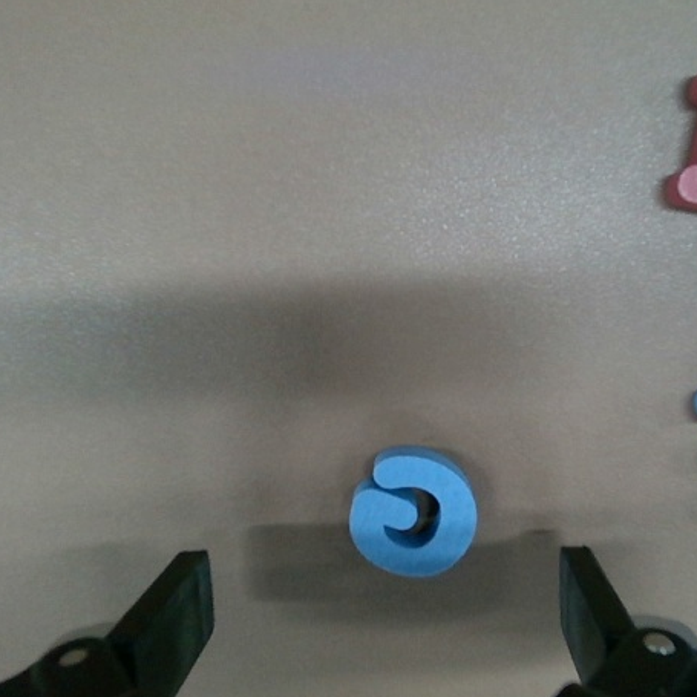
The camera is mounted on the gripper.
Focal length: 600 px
To face the blue g-like letter at column 389, row 538 head-on, the arm should shift in its camera frame up.
The image puts the blue g-like letter at column 389, row 538 at a depth of 0.147 meters.
